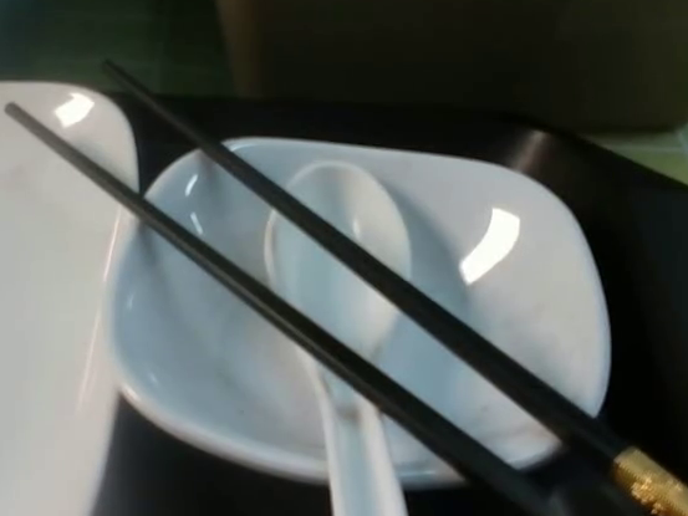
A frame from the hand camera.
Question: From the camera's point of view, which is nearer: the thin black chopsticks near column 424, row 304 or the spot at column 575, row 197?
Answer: The thin black chopsticks near column 424, row 304 is nearer the lens.

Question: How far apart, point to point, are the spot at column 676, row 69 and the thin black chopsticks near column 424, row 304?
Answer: That's roughly 16.7 centimeters.

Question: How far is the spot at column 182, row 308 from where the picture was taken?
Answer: Estimated at 30.8 centimeters.

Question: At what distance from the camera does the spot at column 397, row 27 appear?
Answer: 37.0 centimeters from the camera.

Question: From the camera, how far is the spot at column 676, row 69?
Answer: Somewhere near 39.6 centimeters.

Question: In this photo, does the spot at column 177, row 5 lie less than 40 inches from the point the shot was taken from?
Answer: yes

